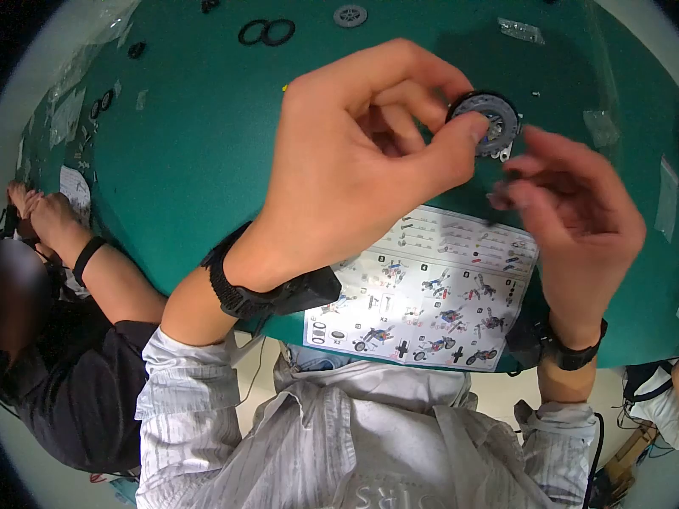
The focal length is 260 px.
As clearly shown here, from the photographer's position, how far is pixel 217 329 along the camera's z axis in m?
0.230

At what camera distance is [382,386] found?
34.8 cm

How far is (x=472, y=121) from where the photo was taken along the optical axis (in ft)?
0.297

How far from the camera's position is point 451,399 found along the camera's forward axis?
1.197 feet

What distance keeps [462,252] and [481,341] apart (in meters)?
0.108

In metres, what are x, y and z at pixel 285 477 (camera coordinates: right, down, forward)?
(-0.062, 0.228, 0.193)

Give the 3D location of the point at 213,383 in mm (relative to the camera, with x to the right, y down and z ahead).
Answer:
(-135, 130, 226)

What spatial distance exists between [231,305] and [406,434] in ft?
0.840

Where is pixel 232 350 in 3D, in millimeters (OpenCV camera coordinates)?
(-322, 276, 689)

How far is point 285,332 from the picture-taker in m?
0.281

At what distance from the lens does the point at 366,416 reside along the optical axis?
0.293 metres

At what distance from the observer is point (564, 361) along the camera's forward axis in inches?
6.07

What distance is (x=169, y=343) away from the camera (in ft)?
0.719

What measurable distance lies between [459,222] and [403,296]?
8.9 centimetres

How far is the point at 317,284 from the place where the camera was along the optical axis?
8.07 inches

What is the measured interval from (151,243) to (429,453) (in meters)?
0.427

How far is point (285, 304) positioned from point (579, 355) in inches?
10.35
